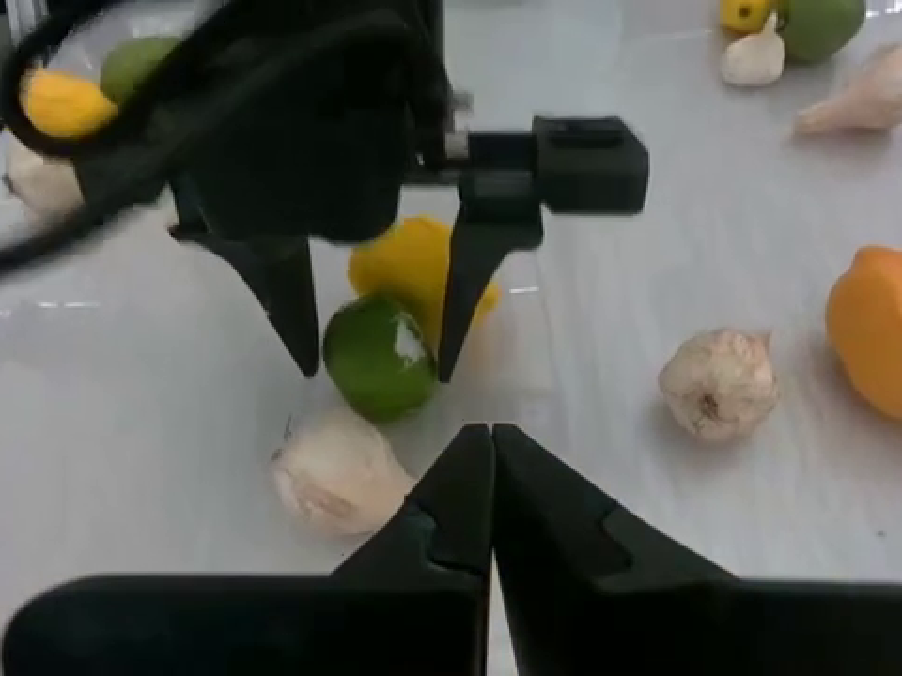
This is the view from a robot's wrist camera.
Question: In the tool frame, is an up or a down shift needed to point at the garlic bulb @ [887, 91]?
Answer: up

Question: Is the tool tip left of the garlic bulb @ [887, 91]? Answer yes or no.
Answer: yes

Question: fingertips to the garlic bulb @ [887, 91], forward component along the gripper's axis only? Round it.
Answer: 10 in

